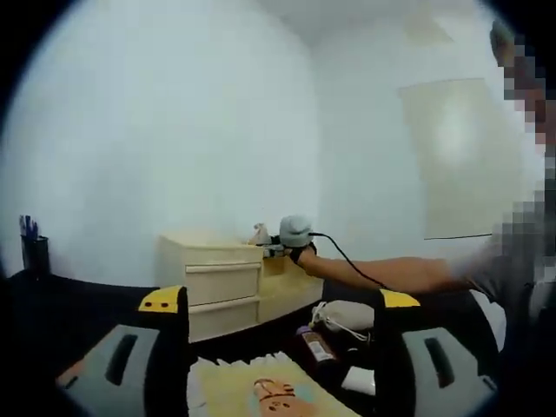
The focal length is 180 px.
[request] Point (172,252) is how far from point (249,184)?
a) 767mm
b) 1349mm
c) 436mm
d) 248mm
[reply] c)
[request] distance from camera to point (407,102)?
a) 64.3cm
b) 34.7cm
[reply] a)
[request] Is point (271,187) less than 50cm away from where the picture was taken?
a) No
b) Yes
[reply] a)
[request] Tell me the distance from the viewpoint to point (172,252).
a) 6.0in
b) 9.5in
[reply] b)
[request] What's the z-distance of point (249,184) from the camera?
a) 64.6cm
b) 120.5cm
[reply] a)
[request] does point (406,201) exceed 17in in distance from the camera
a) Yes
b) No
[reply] a)
